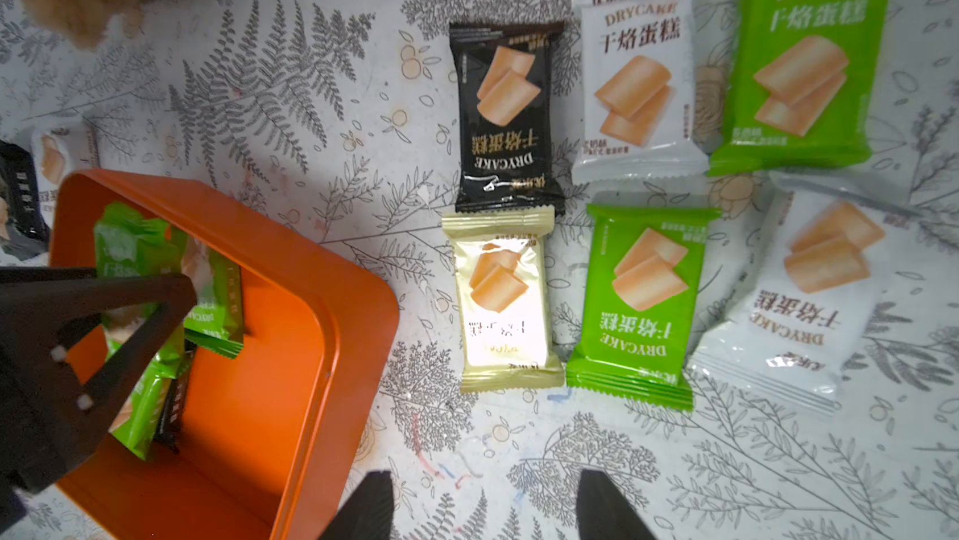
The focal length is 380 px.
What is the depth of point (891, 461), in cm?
15.7
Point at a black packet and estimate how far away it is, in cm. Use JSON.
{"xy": [507, 165], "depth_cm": 17.5}
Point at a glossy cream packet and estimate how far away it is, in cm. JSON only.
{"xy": [495, 238], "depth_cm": 17.6}
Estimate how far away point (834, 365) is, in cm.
15.0
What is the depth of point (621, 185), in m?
0.176
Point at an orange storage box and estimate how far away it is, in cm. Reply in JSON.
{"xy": [222, 511], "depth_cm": 25.5}
